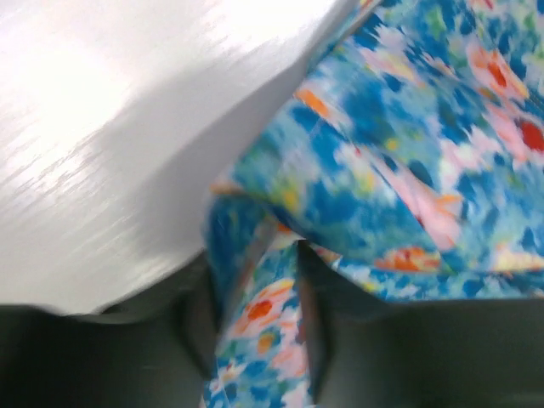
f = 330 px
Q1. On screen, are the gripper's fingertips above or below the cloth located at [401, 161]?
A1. Below

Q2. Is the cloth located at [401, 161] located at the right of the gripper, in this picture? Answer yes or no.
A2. Yes

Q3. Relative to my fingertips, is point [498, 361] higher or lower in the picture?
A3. Lower

